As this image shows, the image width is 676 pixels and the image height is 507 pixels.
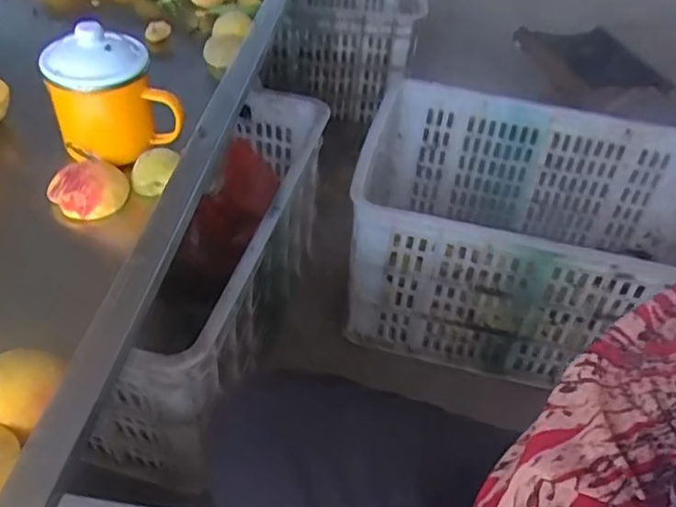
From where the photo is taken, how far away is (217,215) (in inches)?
38.54

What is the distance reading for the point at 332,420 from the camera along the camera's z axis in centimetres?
38.4

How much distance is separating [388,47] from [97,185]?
0.940 metres

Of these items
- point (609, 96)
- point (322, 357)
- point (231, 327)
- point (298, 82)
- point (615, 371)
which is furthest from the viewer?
point (298, 82)

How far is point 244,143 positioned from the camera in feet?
3.545

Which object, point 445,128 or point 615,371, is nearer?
point 615,371

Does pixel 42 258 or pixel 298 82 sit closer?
pixel 42 258

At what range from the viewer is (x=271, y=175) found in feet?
3.615

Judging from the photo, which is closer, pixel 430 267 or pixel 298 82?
pixel 430 267

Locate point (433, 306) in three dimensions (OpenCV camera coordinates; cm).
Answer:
(14.1, 7.8, 94.3)

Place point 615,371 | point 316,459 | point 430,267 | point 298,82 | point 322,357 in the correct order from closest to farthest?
point 615,371, point 316,459, point 430,267, point 322,357, point 298,82

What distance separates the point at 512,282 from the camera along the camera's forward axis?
85.7 centimetres

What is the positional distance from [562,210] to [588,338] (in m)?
0.357

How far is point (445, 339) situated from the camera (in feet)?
3.197

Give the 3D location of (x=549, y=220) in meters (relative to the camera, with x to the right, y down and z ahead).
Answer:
(0.393, -0.061, 1.191)

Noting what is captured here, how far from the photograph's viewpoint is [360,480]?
35.6 cm

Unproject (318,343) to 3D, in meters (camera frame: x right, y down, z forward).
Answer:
(-0.031, 0.141, 1.009)

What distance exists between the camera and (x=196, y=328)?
0.798 meters

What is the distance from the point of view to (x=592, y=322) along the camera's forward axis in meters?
0.861

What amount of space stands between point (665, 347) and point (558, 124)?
0.840 m

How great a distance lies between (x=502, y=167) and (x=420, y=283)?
1.151ft

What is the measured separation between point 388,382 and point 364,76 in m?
0.721

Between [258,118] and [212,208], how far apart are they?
0.564ft
